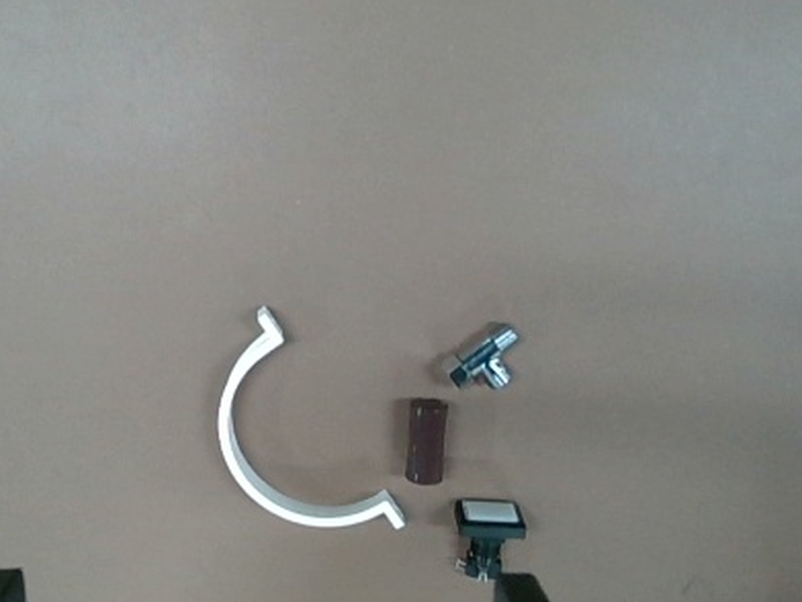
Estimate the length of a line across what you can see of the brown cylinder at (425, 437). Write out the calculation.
Actual size ≈ 6.4 cm
Edges: (423, 484), (428, 400)
Apparent size = √((428 − 423)² + (484 − 400)²) = 84 px
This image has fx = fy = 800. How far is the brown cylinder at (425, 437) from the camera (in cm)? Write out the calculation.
Distance = focal length × actual size / apparent size = 800 × 6.4 / 84 = 61.0 cm
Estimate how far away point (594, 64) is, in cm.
56.3
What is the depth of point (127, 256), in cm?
59.9
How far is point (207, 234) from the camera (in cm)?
59.4
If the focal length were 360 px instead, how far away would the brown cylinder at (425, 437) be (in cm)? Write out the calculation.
Distance = focal length × actual size / apparent size = 360 × 6.4 / 84 = 27.4 cm
